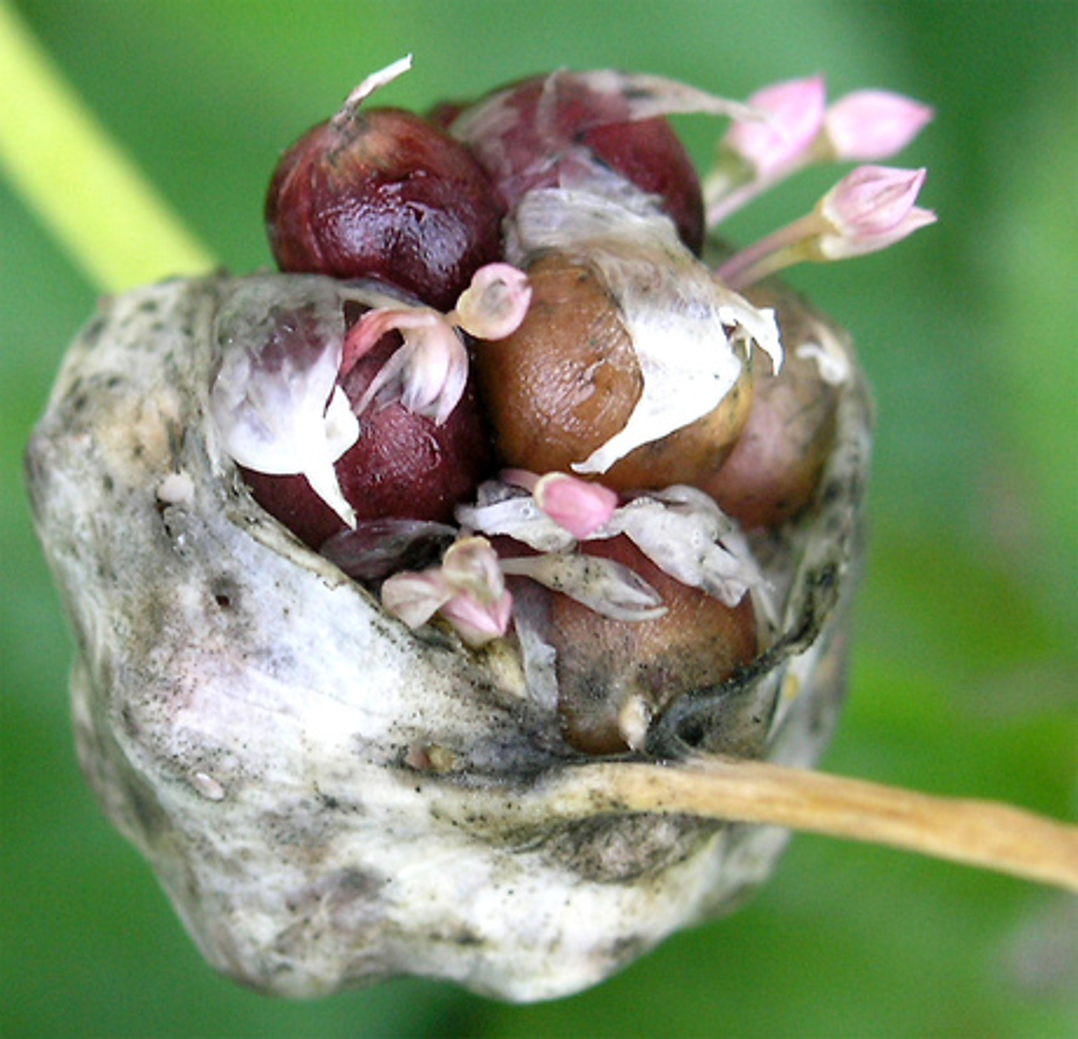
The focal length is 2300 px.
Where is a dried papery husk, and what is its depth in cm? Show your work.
Pixel: (366, 711)
Edge pixels: (43, 542), (760, 880)
Size in the image = √((760 − 43)² + (880 − 542)²) = 793 px
Physical size ≈ 2.8 cm
Distance = focal length × physical size / size in the image = 2300 × 2.8 / 793 = 8.1 cm
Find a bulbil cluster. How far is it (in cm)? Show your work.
Pixel: (556, 369)
Edge pixels: (373, 587), (802, 80)
Size in the image = √((802 − 373)² + (587 − 80)²) = 664 px
Physical size ≈ 2.2 cm
Distance = focal length × physical size / size in the image = 2300 × 2.2 / 664 = 7.6 cm
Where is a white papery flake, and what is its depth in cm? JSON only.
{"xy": [284, 385], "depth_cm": 7.4}
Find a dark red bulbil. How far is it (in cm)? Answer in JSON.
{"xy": [591, 132], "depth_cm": 8.3}
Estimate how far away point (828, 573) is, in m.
0.08
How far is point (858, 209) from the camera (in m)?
0.08
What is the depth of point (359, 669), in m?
0.08
